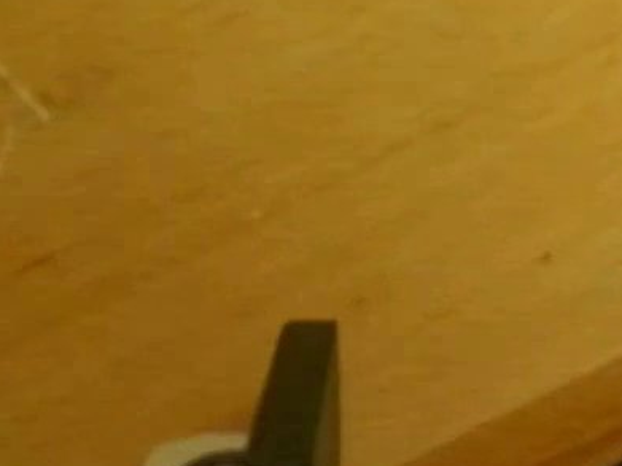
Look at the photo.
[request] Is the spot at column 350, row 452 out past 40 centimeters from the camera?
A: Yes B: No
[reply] B
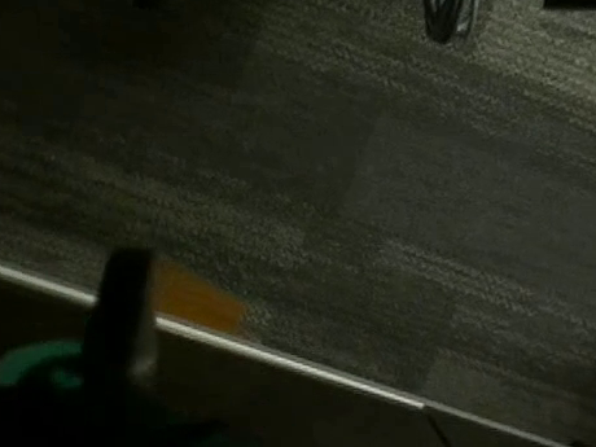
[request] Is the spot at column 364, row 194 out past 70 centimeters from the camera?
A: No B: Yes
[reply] B
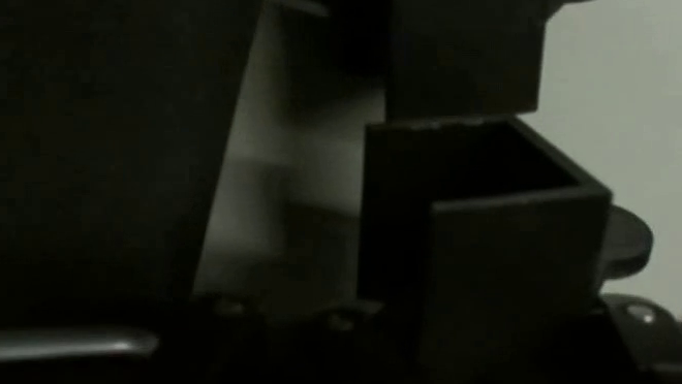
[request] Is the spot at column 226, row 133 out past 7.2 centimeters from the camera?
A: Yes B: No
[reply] A
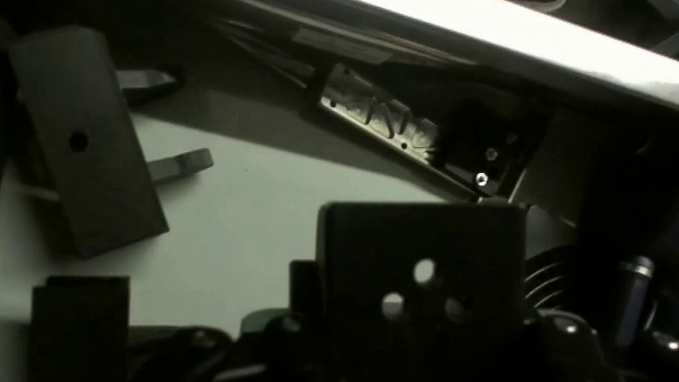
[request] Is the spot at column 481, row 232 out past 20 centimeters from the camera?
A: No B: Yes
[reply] A
